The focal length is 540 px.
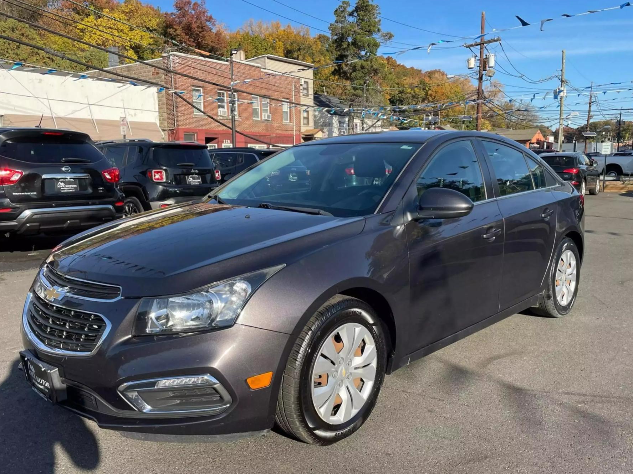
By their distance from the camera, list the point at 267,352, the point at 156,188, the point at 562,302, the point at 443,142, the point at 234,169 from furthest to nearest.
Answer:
the point at 234,169, the point at 156,188, the point at 562,302, the point at 443,142, the point at 267,352

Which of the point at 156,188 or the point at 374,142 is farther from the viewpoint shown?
the point at 156,188

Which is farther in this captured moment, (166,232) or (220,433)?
(166,232)

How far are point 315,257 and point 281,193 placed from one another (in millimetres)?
1289

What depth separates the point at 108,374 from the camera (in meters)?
2.38

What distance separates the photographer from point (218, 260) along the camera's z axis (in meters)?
2.57

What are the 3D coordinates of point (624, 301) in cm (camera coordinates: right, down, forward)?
(325, 68, 571)

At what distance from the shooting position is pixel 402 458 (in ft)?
9.10

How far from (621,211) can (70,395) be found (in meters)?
16.0

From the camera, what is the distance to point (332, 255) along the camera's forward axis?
2.78 m

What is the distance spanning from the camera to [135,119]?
28.5 meters

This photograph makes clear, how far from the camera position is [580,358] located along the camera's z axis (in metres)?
4.13

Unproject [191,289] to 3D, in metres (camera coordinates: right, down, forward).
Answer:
(-0.56, 0.24, 2.40)

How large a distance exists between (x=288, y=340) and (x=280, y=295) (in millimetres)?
217

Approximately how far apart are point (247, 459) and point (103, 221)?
6108 mm

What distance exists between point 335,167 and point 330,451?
1.95m

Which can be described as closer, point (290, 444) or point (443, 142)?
point (290, 444)

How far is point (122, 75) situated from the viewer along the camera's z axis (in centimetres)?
1376

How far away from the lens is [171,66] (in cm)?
2812

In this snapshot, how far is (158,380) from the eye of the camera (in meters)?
2.35

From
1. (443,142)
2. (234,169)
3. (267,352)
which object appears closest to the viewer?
(267,352)

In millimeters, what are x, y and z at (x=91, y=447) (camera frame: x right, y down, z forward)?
(-1195, 1115, 2848)

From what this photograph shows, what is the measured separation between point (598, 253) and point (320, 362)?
7.21 m
